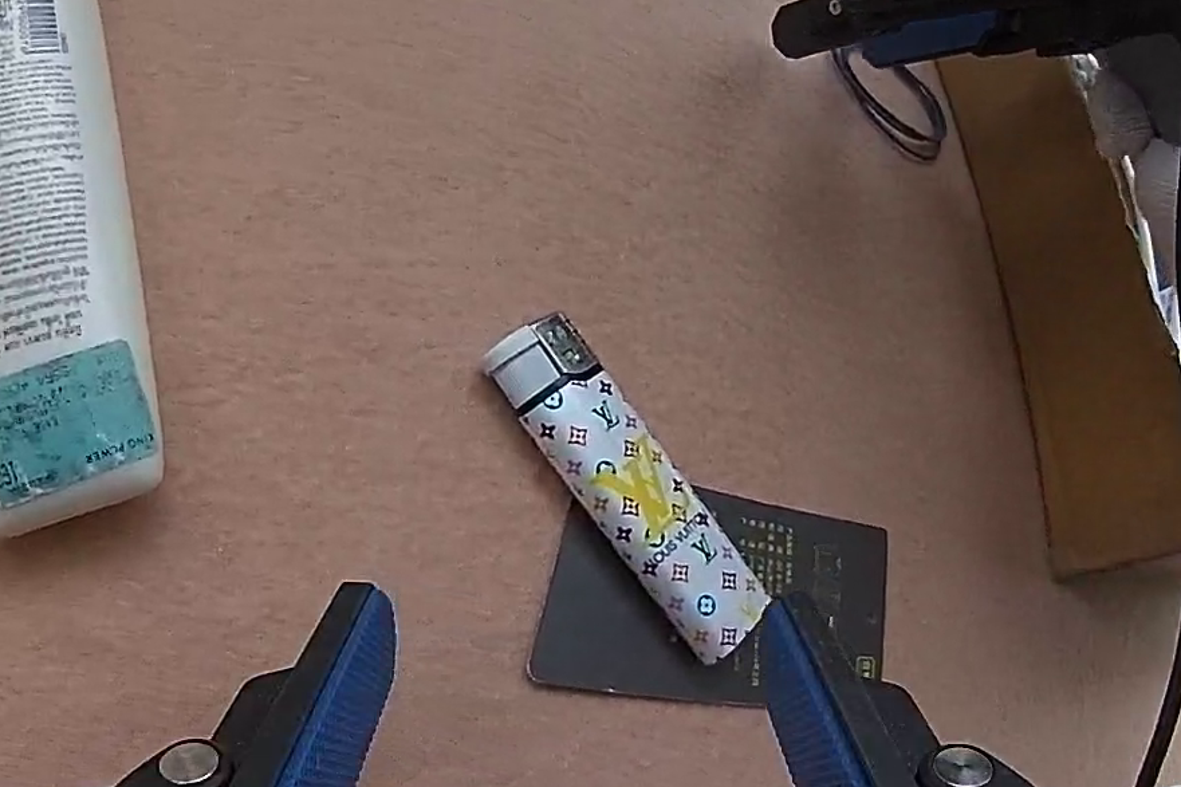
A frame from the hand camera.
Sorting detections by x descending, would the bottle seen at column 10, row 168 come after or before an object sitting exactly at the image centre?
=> after
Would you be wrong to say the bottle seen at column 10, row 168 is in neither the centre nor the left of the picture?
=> yes
